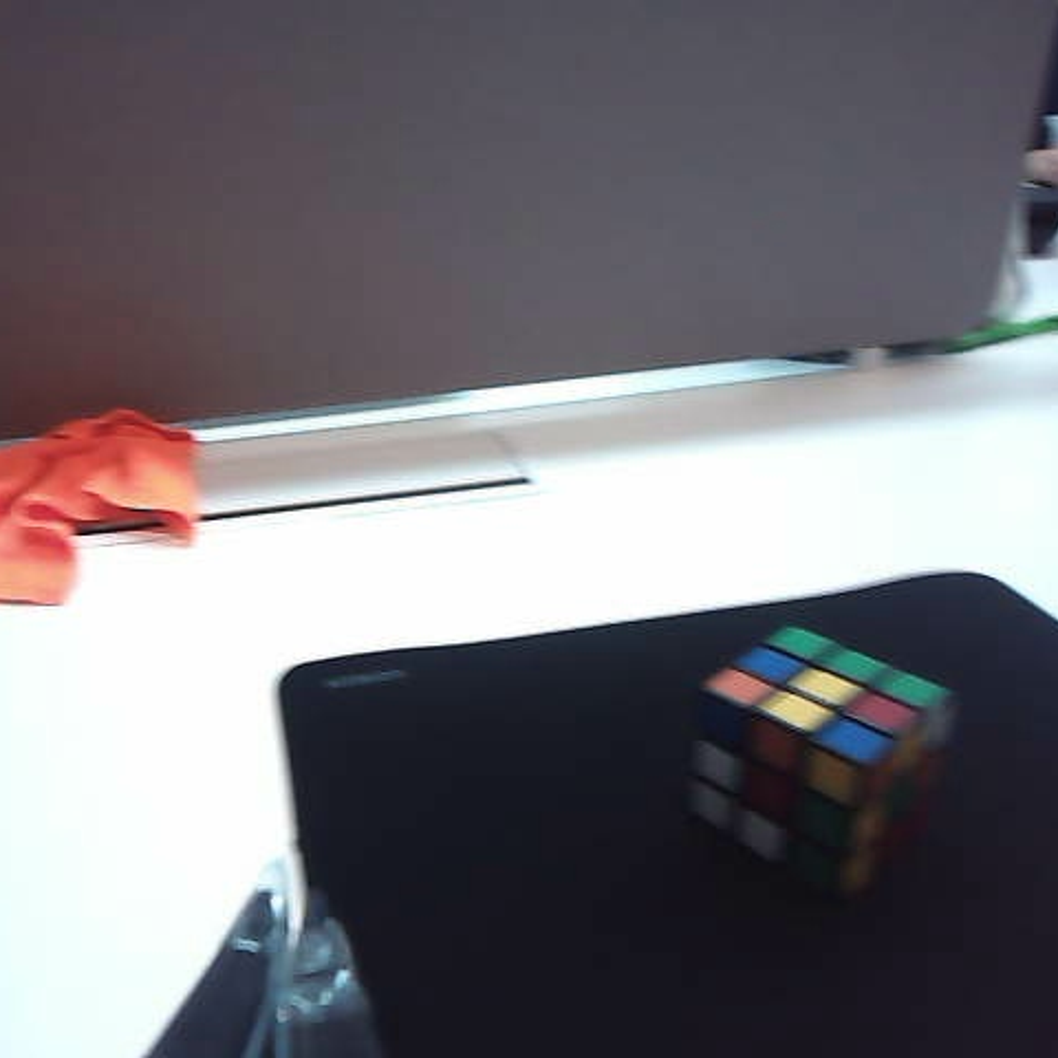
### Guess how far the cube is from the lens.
Depth: 312 millimetres.

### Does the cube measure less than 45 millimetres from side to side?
no

